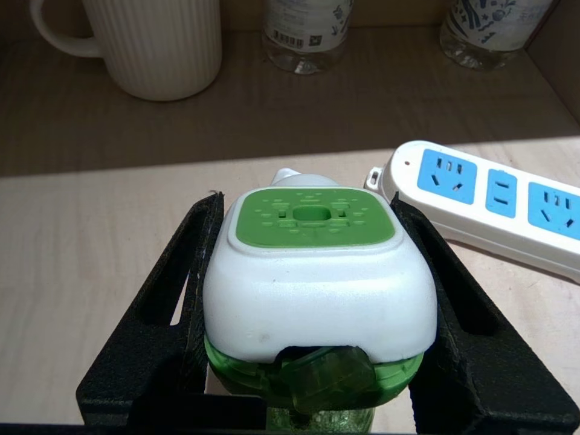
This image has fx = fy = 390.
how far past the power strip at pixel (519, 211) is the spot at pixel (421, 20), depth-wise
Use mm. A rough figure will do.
Approx. 137 millimeters.

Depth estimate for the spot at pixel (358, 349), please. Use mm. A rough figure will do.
Approx. 74 millimeters.

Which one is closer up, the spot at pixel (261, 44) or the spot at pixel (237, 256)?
The spot at pixel (237, 256).

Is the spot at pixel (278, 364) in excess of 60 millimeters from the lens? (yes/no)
Yes.

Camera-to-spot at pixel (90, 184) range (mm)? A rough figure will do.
Approx. 251 millimeters.

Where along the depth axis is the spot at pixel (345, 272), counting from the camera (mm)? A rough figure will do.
Approx. 75 millimeters.

